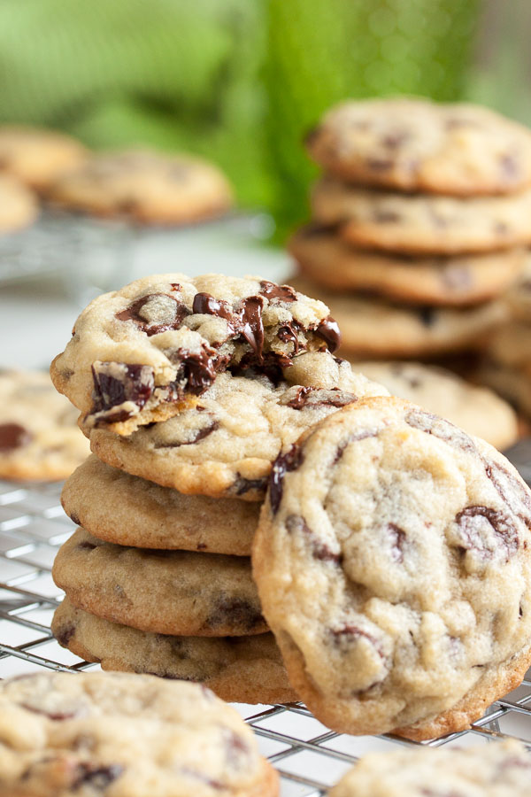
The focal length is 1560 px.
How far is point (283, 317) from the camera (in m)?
0.409
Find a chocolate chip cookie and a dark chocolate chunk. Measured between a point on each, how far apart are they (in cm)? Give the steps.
Chocolate chip cookie: at (235, 429), depth ~ 39.3 cm
Dark chocolate chunk: at (280, 473), depth ~ 37.8 cm
Difference across the image ~ 1.5 cm
Depth difference = 39.3 - 37.8 = 1.5 cm
Total distance = sqrt(difference across the image**2 + depth difference**2) = sqrt(1.5**2 + 1.5**2) = 2.1 cm
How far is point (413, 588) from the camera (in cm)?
37.3
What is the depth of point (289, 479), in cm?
37.6
